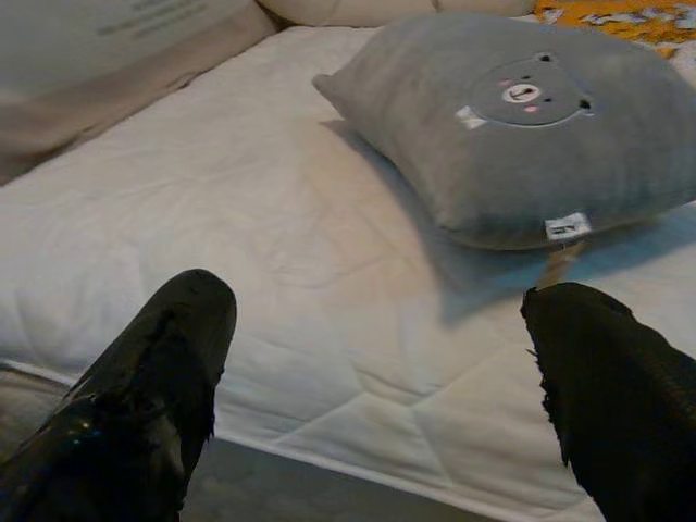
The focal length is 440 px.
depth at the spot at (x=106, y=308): 39 centimeters
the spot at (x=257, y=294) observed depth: 38 centimeters
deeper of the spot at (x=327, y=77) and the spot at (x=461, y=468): the spot at (x=327, y=77)
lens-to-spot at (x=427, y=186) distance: 32 centimeters
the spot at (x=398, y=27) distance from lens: 49 centimeters
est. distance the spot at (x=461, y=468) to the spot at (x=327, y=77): 49 centimeters
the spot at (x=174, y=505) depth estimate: 7 centimeters
